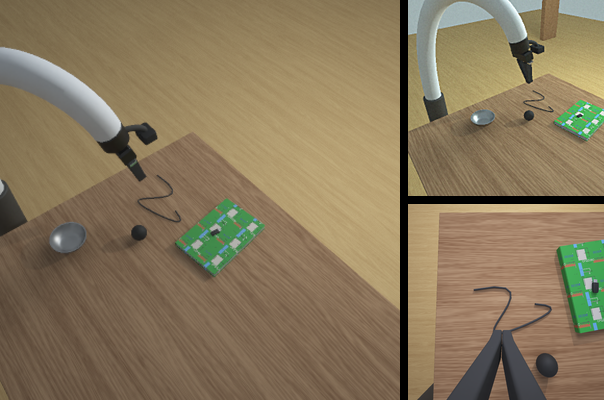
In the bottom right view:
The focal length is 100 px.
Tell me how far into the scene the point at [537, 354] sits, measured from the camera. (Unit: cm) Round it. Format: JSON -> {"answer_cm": 21}
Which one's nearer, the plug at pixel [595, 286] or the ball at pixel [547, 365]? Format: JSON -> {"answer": "ball"}
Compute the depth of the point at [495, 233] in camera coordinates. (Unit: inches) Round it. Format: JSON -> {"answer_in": 9}
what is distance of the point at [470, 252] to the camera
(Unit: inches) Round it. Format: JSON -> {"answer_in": 9}
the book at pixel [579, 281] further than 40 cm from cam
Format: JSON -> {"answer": false}
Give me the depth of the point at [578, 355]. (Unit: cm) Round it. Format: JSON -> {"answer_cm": 22}
